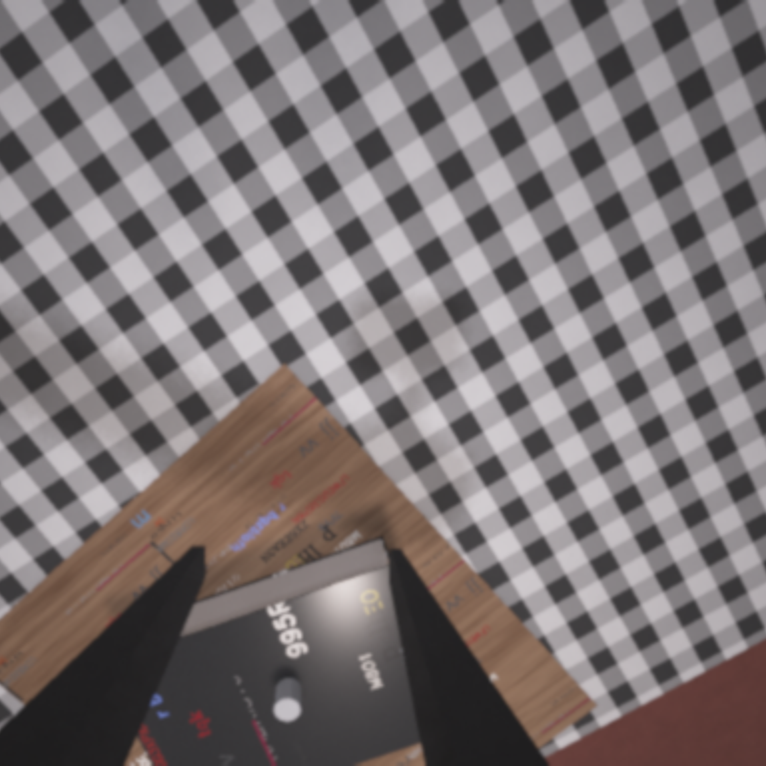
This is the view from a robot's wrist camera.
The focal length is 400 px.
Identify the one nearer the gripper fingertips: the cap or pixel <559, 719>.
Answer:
Should be the cap.
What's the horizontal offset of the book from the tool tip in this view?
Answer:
It's 23 millimeters left.
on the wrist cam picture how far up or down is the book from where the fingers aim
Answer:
Estimate: 119 millimeters down.
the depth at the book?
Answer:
The book sits about 249 millimeters away.
